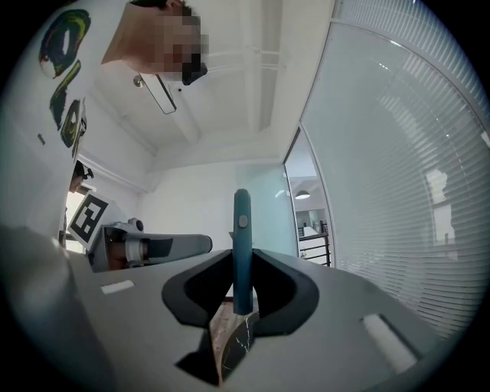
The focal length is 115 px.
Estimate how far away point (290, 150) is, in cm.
170.7
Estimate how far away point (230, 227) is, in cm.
178.9
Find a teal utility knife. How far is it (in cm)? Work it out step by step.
Position in the image: (241, 230)
Opposite edges: (232, 252), (252, 252)
Size in the image = 252 - 232 = 20 px
Real size ≈ 1.6 cm
Distance = focal length · real size / size in the image = 115 · 1.6 / 20 = 9.2 cm
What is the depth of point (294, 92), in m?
1.097
